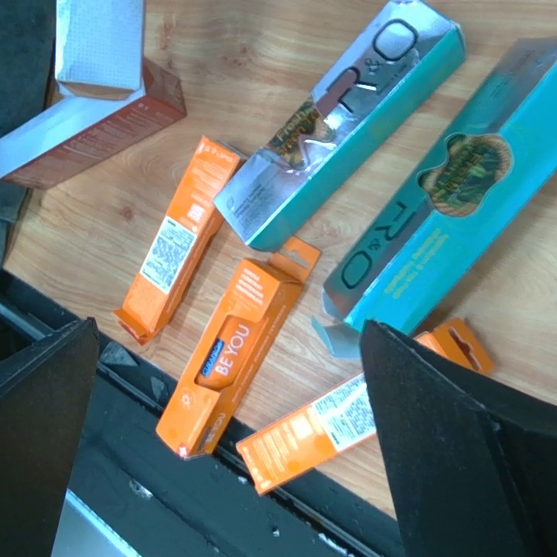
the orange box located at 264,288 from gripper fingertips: 21 centimetres
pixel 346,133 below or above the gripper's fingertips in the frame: above
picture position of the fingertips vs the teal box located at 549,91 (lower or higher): lower
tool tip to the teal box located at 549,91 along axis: 15 centimetres
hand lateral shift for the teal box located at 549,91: right 16 centimetres
